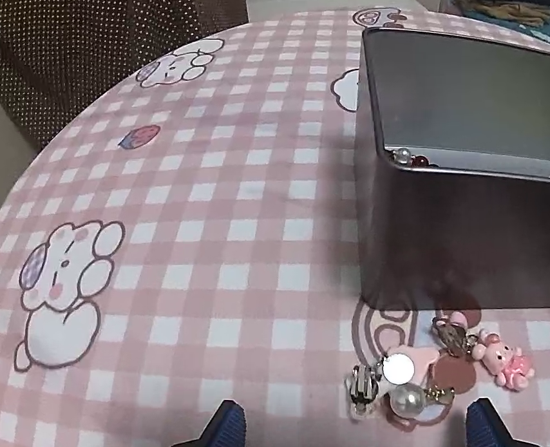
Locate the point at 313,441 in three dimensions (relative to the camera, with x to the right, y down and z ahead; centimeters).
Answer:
(1.0, 6.8, 11.2)

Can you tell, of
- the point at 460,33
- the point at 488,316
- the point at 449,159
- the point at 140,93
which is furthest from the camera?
the point at 460,33

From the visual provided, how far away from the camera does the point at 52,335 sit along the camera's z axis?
15.3 centimetres

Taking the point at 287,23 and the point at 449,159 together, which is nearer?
the point at 449,159

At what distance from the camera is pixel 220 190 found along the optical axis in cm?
19.3

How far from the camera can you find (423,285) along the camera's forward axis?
0.413ft

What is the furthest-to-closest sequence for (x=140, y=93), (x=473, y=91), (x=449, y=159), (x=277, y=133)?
(x=140, y=93) → (x=277, y=133) → (x=449, y=159) → (x=473, y=91)

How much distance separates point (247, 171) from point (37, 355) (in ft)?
0.434

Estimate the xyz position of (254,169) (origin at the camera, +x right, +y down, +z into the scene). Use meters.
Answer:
(-0.011, -0.027, 0.200)

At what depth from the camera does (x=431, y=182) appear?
0.091m

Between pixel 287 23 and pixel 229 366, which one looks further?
pixel 287 23

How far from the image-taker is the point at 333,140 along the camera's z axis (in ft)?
0.681

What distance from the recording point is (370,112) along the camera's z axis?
4.34 inches

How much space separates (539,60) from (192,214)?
0.174m

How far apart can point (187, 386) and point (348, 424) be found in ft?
0.190

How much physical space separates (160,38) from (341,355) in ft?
2.330

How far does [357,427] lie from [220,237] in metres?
0.097

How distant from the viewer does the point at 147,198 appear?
0.647ft

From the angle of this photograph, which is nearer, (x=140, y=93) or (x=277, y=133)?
(x=277, y=133)

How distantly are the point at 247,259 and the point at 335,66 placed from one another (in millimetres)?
171

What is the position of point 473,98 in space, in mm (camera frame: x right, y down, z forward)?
(89, -63, 166)

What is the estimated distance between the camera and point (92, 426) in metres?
0.125

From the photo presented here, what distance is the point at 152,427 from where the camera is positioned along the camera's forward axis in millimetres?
122
